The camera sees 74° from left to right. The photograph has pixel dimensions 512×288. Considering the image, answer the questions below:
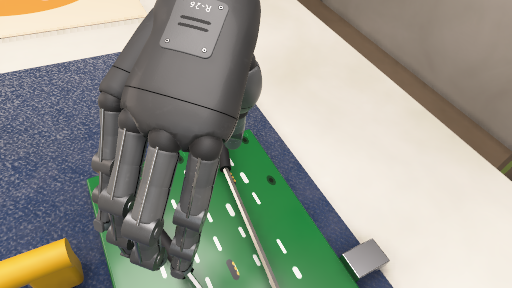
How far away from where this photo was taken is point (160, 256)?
235 mm

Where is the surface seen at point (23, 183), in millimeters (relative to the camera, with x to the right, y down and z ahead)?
(-370, 63, 538)

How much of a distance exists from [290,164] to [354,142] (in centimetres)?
15.5

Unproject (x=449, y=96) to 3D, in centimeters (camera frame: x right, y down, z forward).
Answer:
(115.9, -28.4, 202.6)

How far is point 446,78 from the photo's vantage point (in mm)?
2010

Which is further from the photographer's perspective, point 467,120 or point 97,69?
point 467,120

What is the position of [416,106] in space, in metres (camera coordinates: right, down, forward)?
(0.370, -0.086, 0.780)

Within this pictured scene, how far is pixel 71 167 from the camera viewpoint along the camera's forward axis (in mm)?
567

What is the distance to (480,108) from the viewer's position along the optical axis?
6.178 ft

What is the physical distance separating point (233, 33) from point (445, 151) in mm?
631

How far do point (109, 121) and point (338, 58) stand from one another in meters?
0.762

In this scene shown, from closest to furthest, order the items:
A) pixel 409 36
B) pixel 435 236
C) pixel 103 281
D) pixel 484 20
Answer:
pixel 103 281
pixel 435 236
pixel 484 20
pixel 409 36

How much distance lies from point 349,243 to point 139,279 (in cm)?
31.0

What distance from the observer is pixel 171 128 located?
0.639 feet

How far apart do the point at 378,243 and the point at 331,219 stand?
8.1 centimetres

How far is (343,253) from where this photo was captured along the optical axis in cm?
49.1

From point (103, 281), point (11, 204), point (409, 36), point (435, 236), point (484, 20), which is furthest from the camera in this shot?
point (409, 36)

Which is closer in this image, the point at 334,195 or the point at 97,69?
the point at 334,195

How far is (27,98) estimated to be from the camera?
66.5cm

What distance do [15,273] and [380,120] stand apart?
0.675 m

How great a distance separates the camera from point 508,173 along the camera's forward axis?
39.20 inches

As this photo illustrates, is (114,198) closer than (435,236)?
Yes

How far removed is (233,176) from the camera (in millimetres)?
578
